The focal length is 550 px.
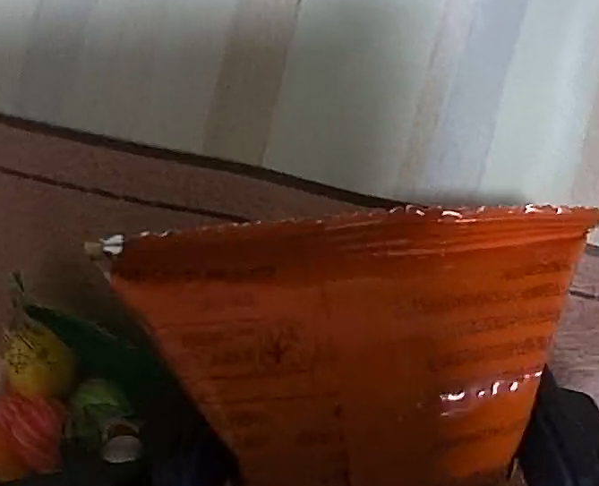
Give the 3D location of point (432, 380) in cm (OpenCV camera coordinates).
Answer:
(1.8, 2.0, 7.5)

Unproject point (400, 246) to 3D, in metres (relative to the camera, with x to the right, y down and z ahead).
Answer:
(0.013, 0.001, 0.070)

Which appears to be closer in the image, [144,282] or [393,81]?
[144,282]

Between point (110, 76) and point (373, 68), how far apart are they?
5.2 cm

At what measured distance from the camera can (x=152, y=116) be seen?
0.337ft

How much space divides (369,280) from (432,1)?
2.40 inches

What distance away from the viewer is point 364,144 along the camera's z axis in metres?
0.103

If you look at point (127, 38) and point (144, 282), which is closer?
point (144, 282)

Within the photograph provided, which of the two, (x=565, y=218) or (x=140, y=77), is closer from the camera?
(x=565, y=218)

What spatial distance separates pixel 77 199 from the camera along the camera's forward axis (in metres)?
0.107

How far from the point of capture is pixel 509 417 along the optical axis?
3.03 inches

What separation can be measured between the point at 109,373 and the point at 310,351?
0.049m

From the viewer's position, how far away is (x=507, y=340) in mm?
74

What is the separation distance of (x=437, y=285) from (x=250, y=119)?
5.1 centimetres

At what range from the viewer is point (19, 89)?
0.101 m

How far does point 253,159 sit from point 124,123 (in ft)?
0.089

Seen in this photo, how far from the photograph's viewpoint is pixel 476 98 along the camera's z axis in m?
0.101

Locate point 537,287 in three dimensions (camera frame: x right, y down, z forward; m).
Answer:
(0.034, 0.007, 0.073)

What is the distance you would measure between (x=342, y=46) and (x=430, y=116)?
0.022 m

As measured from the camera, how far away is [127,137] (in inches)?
4.08

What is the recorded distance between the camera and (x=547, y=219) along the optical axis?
0.231 ft
